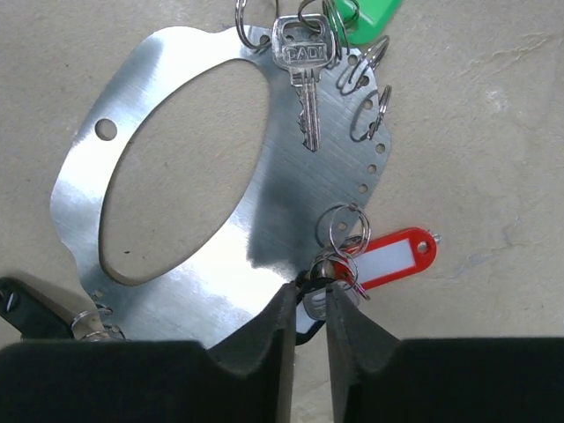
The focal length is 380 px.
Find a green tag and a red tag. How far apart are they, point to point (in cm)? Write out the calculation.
Green tag: at (367, 19), depth ≈ 15.2 cm
Red tag: at (385, 257), depth ≈ 18.3 cm
Gap in the image plane ≈ 9.9 cm
Depth gap = 18.3 - 15.2 = 3.1 cm
Straight-line distance = √(gap in the image plane² + depth gap²) = √(9.9² + 3.1²) = 10.4 cm
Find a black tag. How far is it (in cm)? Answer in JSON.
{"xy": [24, 304], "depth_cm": 17.3}
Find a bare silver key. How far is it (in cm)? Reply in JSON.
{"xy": [306, 79], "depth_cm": 15.9}
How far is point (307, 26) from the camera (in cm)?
15.3
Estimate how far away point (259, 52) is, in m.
0.155
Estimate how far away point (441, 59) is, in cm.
16.0
